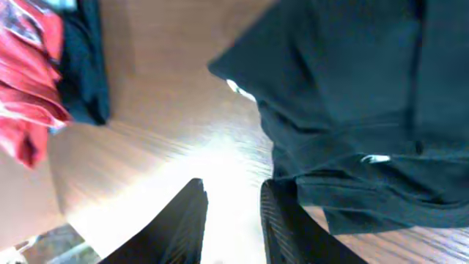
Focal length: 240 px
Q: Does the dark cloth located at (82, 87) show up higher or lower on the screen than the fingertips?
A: higher
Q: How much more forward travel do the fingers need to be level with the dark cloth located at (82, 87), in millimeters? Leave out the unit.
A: 299
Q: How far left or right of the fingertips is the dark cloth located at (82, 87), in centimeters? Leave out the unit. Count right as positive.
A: -24.2
